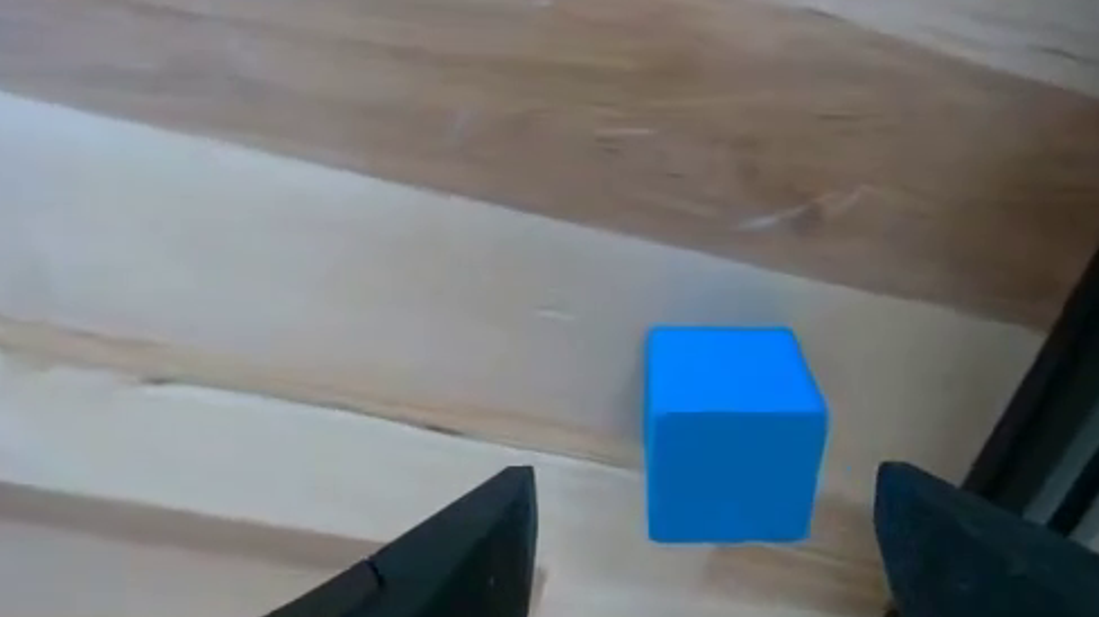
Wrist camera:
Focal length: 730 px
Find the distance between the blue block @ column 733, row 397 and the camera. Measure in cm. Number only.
12.4
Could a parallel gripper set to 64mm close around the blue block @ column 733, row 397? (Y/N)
Y
